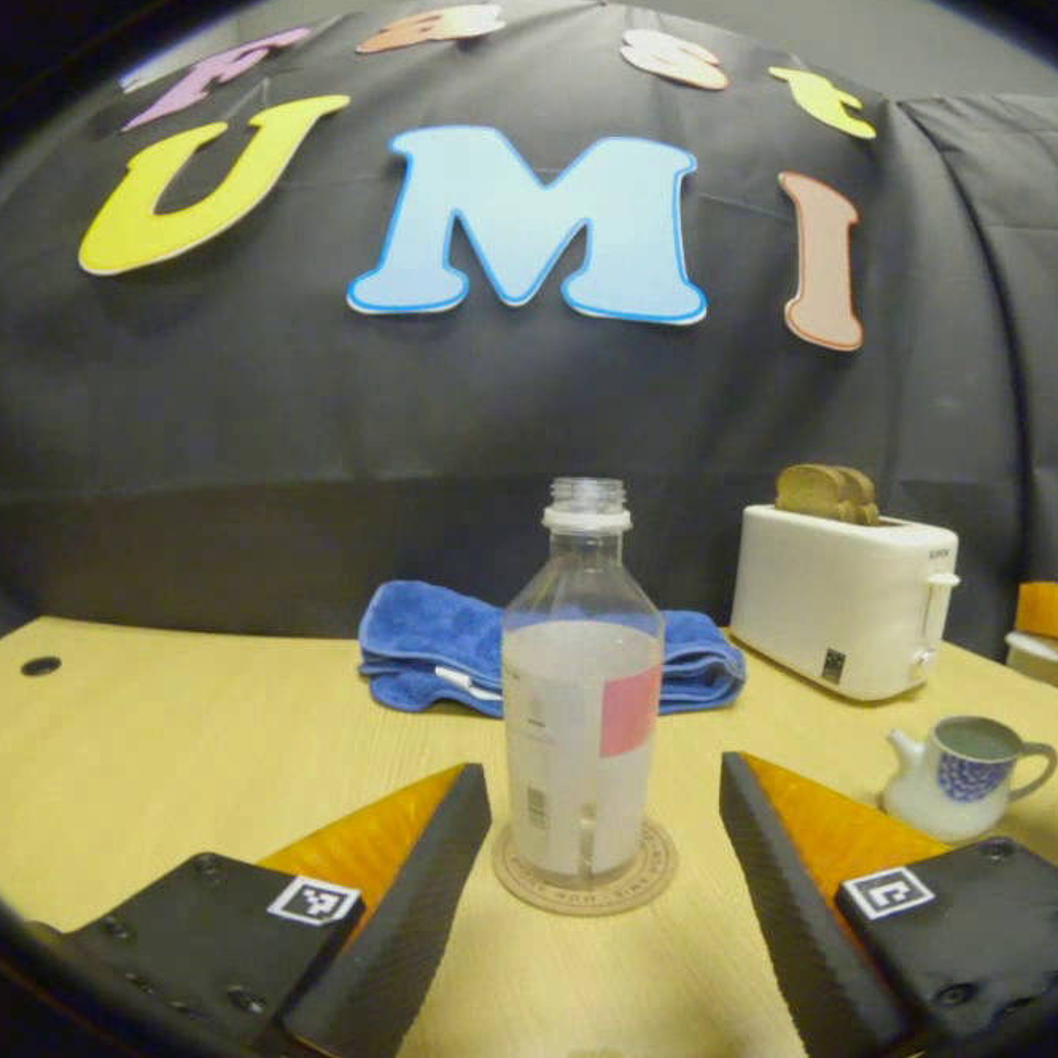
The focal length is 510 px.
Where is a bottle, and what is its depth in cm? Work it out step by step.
Pixel: (586, 629)
Endpoints: (505, 682), (659, 682)
Apparent size = 659 - 505 = 154 px
True size ~ 5.4 cm
Depth = focal length * true size / apparent size = 510 * 5.4 / 154 = 17.9 cm
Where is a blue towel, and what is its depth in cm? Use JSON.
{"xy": [430, 629], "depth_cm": 42.7}
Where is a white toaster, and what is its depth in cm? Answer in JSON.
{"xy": [840, 605], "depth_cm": 39.4}
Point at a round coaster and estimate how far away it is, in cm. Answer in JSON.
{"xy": [629, 888], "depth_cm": 18.4}
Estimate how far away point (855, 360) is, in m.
0.58
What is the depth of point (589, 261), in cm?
45.6
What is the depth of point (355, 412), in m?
0.43
